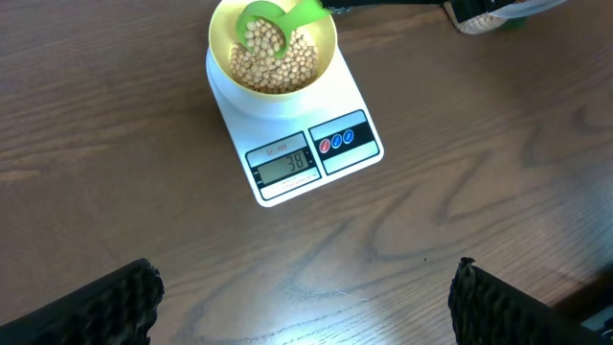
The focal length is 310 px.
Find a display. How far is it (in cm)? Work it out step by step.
Position in the image: (285, 166)
Edges: (261, 175), (304, 158)
Span in the image = √((304 − 261)² + (175 − 158)²) = 46 px
Actual span ≈ 5.0 cm
Depth = focal length × actual span / span in the image = 310 × 5.0 / 46 = 33.7 cm
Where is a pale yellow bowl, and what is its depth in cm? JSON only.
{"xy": [320, 29], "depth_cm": 31.4}
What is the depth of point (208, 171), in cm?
33.9
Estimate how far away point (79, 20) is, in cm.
35.5
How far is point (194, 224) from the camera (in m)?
0.33
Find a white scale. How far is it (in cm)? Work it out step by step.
Position in the image: (305, 138)
Edges: (229, 132), (353, 81)
Span in the image = √((353 − 229)² + (132 − 81)²) = 134 px
Actual span ≈ 14.9 cm
Depth = focal length × actual span / span in the image = 310 × 14.9 / 134 = 34.5 cm
